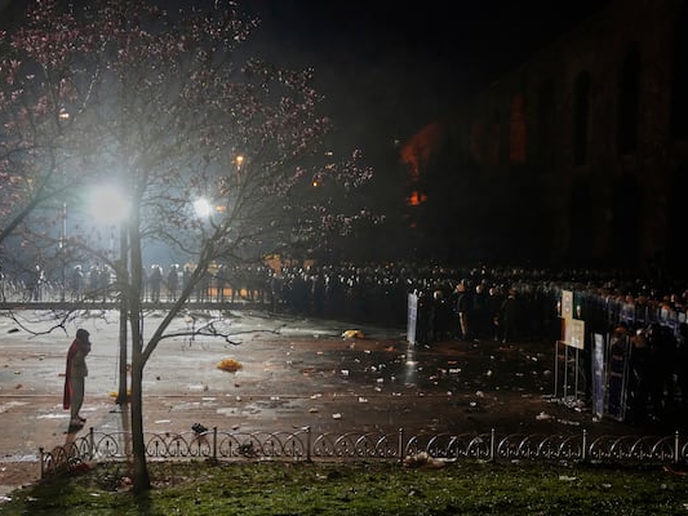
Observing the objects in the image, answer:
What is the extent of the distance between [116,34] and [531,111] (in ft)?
136

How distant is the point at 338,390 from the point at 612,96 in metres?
26.6

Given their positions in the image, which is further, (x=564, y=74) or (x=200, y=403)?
(x=564, y=74)

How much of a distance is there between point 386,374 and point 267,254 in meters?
8.95

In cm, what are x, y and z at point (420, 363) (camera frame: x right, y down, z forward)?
(194, 267, 2125)

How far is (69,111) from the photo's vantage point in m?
13.4

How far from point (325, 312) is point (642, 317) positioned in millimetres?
16597

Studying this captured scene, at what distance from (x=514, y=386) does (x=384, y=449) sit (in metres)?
6.84

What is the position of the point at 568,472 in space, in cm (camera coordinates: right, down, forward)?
(289, 276, 1076)

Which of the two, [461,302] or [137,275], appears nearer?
[137,275]

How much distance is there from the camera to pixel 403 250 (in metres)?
47.4

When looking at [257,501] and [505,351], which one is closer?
[257,501]

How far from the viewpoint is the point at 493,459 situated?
37.1 feet

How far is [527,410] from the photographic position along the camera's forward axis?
15284mm

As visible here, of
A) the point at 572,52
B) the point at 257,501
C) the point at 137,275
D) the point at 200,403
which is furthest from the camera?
the point at 572,52

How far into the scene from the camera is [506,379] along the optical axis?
18754 mm

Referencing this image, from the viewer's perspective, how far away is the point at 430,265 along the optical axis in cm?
4252

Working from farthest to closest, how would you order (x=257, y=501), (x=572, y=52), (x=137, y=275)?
(x=572, y=52) → (x=137, y=275) → (x=257, y=501)

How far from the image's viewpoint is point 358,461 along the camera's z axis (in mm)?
11290

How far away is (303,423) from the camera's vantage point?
538 inches

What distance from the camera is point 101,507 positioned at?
8861 millimetres

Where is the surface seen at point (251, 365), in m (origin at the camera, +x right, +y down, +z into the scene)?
(-2.25, 2.61, 20.21)

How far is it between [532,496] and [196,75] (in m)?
7.31
